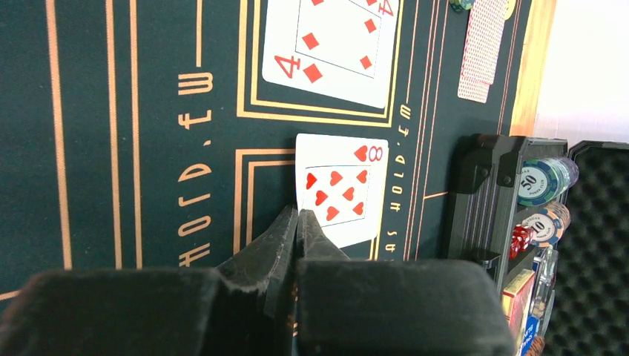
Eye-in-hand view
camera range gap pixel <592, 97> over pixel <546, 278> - 76 millimeters
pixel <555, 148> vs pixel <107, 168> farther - Pixel <555, 148>
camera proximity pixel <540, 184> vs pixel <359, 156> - Pixel <359, 156>
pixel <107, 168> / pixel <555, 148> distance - 381 millimeters
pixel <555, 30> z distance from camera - 421 millimeters
